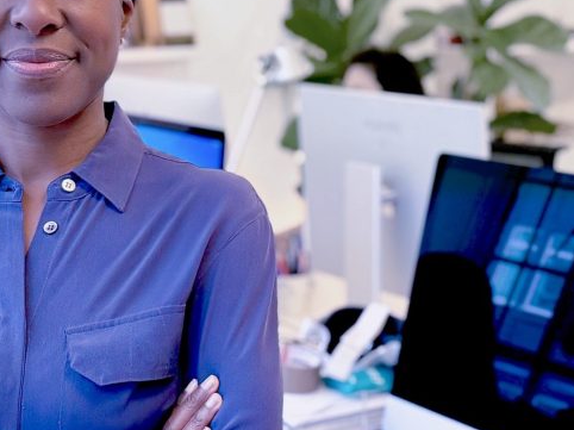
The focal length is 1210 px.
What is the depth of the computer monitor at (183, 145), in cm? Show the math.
Endpoints: (132, 123), (225, 139)
Real span ≈ 18.1 cm
Span in the image = √((225 - 132)² + (139 - 123)²) = 94 px
Depth = focal length · real span / span in the image = 1210 · 18.1 / 94 = 233.0 cm
